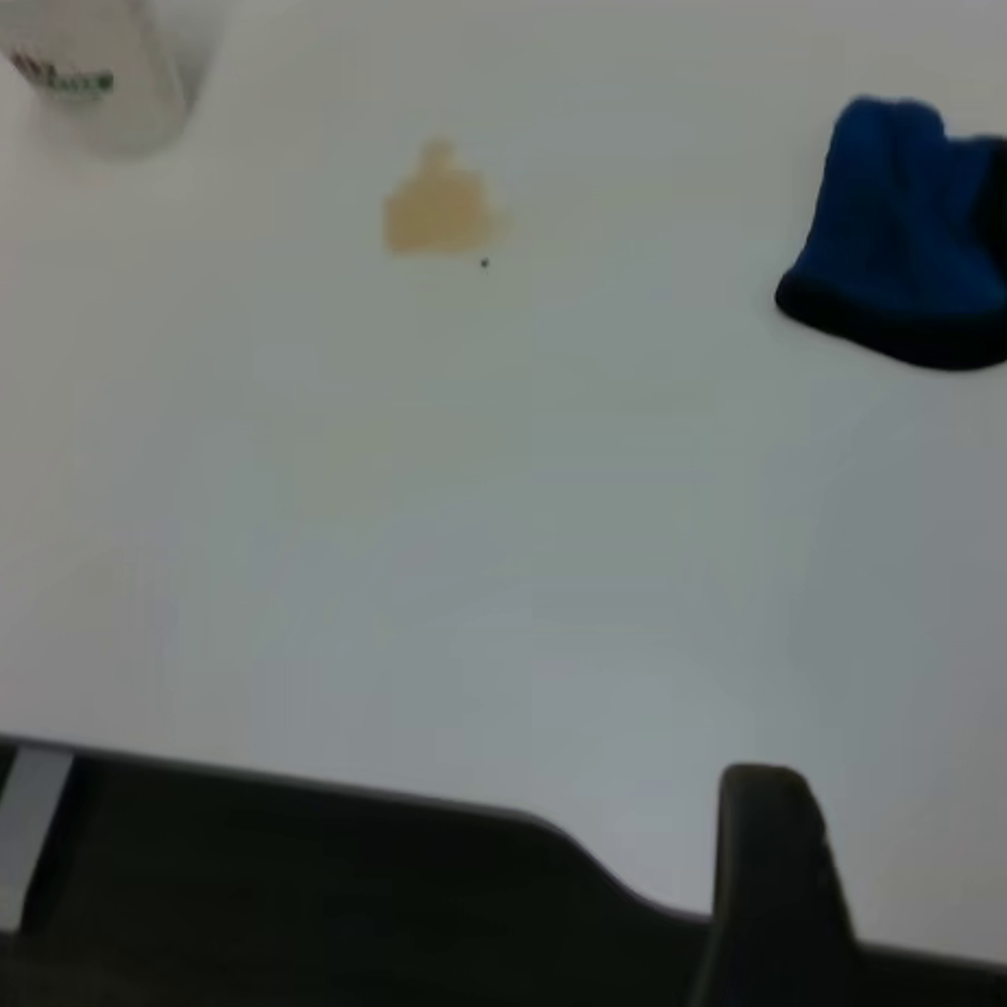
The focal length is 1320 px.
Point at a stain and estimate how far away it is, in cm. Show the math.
Pixel: (437, 210)
Edges: (389, 197), (484, 197)
Size in the image = 484 - 389 = 95 px
Physical size ≈ 4.5 cm
Distance from the camera = focal length · physical size / size in the image = 1320 · 4.5 / 95 = 62.5 cm
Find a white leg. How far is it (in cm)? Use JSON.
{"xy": [1, 877], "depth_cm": 130.1}
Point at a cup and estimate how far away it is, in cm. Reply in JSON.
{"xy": [75, 25], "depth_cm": 56.3}
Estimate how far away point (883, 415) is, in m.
0.528
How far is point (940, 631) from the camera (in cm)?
48.4
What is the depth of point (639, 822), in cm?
46.7
